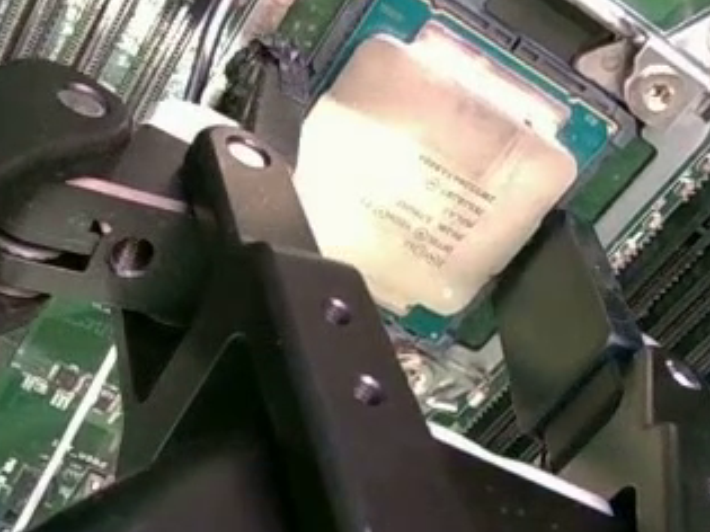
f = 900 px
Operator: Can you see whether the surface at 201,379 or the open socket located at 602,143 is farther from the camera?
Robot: the open socket located at 602,143
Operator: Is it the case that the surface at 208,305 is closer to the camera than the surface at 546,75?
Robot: yes
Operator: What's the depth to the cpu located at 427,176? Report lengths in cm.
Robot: 14.9 cm
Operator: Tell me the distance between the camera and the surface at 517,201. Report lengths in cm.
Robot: 15.2 cm
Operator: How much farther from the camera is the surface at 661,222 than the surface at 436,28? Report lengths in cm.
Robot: 2.3 cm
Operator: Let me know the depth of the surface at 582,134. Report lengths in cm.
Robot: 14.8 cm
